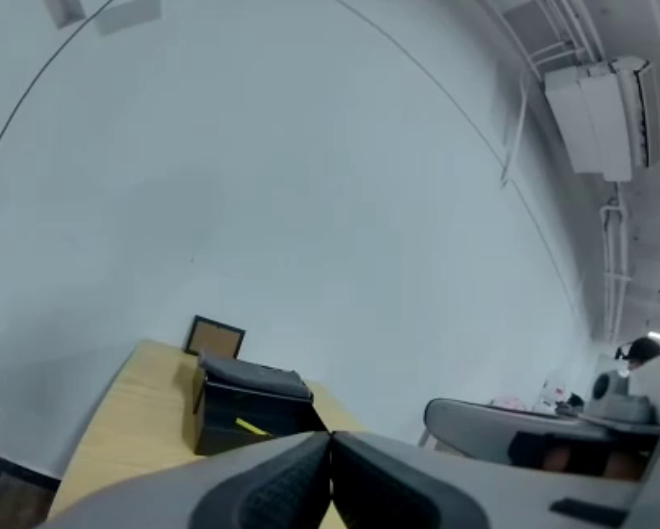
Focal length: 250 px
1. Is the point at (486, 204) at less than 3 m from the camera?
yes
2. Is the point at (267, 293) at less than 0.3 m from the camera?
no
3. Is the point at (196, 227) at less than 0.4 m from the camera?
no
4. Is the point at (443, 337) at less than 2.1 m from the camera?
yes
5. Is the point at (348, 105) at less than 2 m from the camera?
yes
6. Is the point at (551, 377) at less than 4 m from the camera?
yes
